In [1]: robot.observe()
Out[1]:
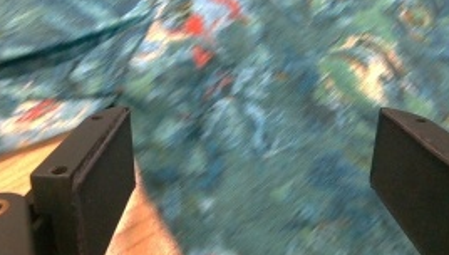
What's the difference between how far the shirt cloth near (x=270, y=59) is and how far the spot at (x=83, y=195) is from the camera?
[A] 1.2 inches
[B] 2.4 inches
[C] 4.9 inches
B
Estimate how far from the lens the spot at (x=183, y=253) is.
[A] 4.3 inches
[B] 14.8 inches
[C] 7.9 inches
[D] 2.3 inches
A
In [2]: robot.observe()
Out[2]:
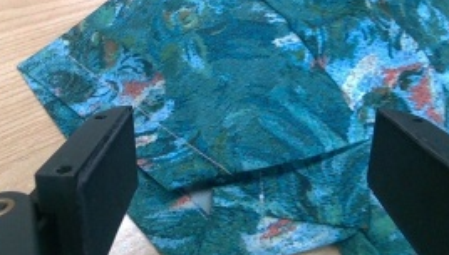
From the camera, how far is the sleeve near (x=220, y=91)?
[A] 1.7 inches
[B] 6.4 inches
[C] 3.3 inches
B
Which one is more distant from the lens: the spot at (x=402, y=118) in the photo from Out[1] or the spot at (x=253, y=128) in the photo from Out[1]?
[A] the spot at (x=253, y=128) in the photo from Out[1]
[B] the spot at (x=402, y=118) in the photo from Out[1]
A
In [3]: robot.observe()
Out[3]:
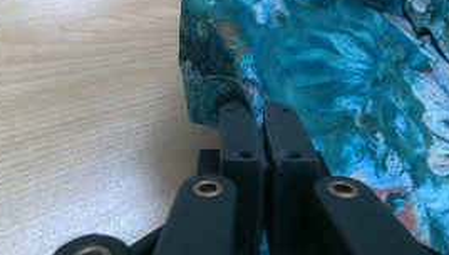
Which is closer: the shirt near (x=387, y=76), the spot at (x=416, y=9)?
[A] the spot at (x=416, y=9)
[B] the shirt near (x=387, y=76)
B
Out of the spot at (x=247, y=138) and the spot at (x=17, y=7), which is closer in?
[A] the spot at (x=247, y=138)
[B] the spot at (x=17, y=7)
A
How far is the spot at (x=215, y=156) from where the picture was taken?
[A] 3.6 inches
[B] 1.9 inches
A
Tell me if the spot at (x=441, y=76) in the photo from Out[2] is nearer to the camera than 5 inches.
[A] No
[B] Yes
A
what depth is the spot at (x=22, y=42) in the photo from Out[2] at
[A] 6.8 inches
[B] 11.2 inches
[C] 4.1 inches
A
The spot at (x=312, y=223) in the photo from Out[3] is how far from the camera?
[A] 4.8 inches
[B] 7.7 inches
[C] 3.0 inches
C
